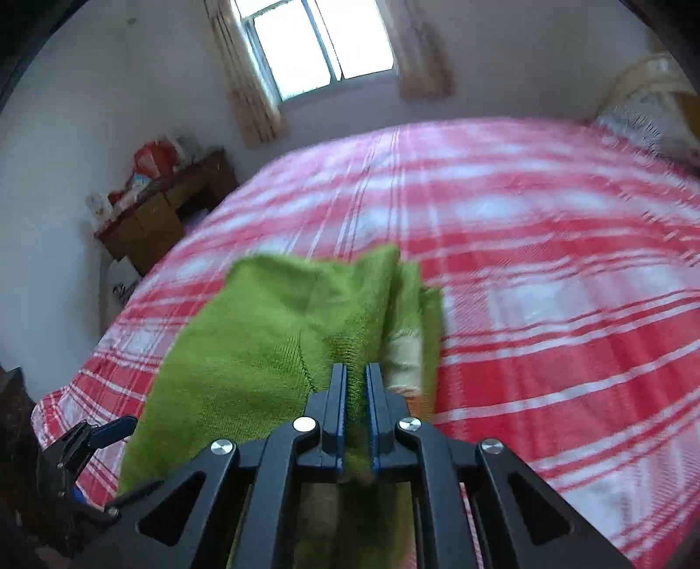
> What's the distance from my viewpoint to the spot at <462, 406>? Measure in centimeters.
The depth is 14.7 centimeters.
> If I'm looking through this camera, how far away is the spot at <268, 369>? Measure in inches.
Depth: 5.9 inches.
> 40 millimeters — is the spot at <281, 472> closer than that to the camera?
no
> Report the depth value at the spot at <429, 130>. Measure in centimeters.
Around 80.4 centimeters.
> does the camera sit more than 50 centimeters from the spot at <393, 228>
no
